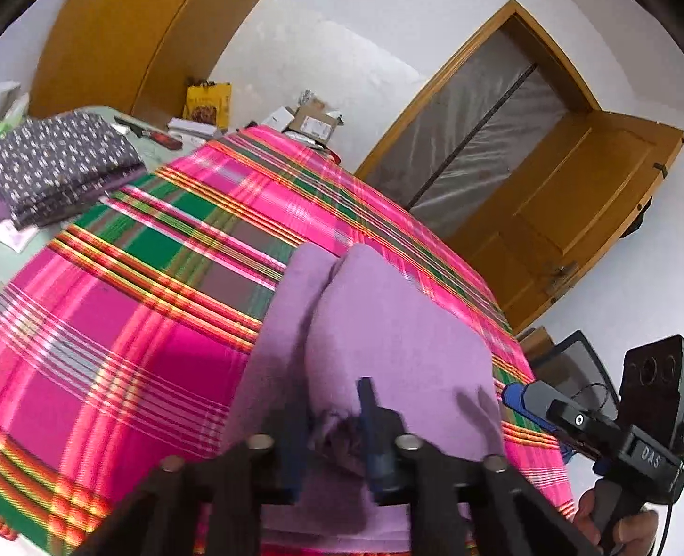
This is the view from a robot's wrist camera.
Please tell me whether pixel (199, 456) or pixel (388, 195) is farther from the camera. Answer in JSON.
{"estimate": "pixel (388, 195)"}
What's the camera depth reading for the purple cloth at (385, 323) (inches)? Answer in JSON.
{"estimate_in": 7.4}
Find the distance between pixel (523, 152) and the camera. Give it in inches. Answer in JSON.
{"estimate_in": 61.4}
Say which is more distant from the camera: pixel (196, 304) or pixel (198, 254). Answer in JSON.
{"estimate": "pixel (198, 254)"}
Guess how far pixel (412, 195) is from the lens. Give it in inches. Answer in JSON.
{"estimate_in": 71.5}
Tell me how far into the scene pixel (335, 125) sits, measured from the camera. Give it in inches. Answer in JSON.
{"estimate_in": 48.4}
how far away is the purple cloth at (385, 323) from pixel (412, 195)
Give it in inches. Answer in JSON.
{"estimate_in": 70.1}
Calculate the distance from pixel (335, 125) to pixel (388, 195). Give it in inches. Answer in JSON.
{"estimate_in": 27.7}
